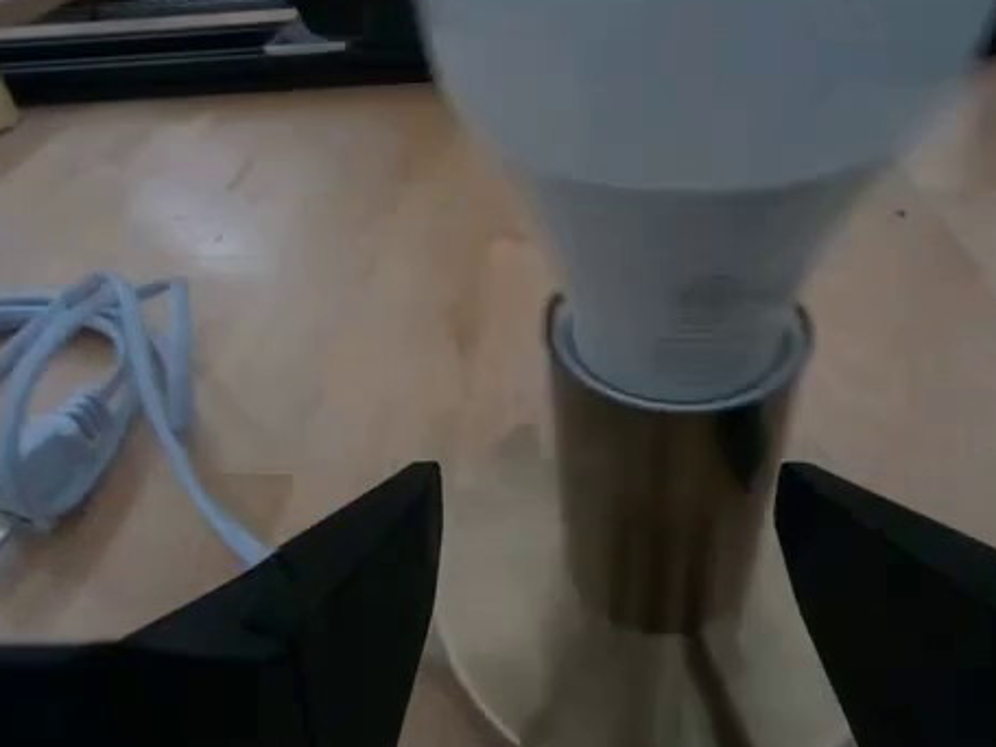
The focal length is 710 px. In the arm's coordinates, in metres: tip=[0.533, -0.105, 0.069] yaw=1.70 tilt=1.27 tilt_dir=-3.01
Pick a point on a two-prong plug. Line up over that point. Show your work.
Two-prong plug: pixel (53, 464)
Going straight down, the gripper lands at: (604, 683)
Error right in the image ≈ -0.142 m
Error up in the image ≈ 0.057 m
Image right, in the arm's axes = (cos(yaw), sin(yaw)) = (cos(1.70), sin(1.70)) = (-0.129, 0.992)
Image up, in the arm's axes = (-sin(yaw), cos(yaw)) = (-0.992, -0.129)
Move = error right * image right + error up * image up = -0.142 * (-0.129, 0.992) + 0.057 * (-0.992, -0.129) = (-0.038, -0.148) m
Target = tip + move = (0.533, -0.105) + (-0.038, -0.148) = (0.495, -0.253) m
Distance to move = sqrt((-0.038)^2 + (-0.148)^2) = 0.153 m
Lined up before the move (within 0.02 m)? 0.153 >= 0.02, so no
